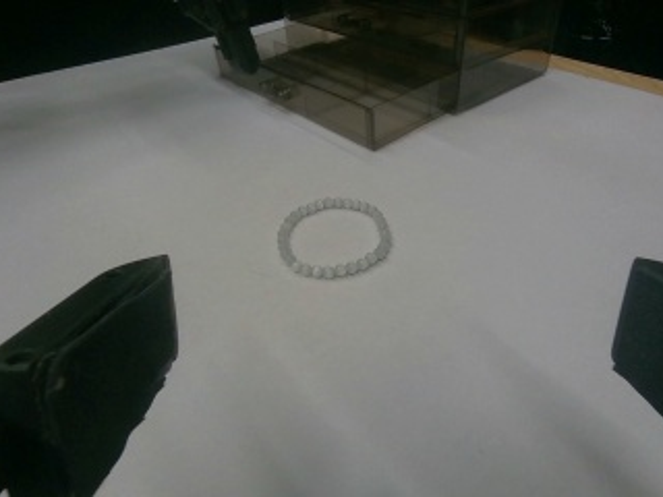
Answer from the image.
If you measured from the camera, would pixel (415, 228) or pixel (34, 42) be closer?
pixel (415, 228)
Estimate depth: pixel (492, 264). Report lengths in centimeters. Just the number.
21.9
nearer the camera? pixel (347, 23) or pixel (332, 429)
pixel (332, 429)
How much more remote from the camera is pixel (48, 108) than pixel (653, 168)? Report lengths in centimeters. Just the number.
14.3
Between pixel (347, 23) and pixel (48, 108), what's the distance? Report lengths in centimeters. Just the number.
28.3
What's the spatial distance between pixel (332, 429) and pixel (34, 42)? Report lengths in centimeters. Just the number.
55.4
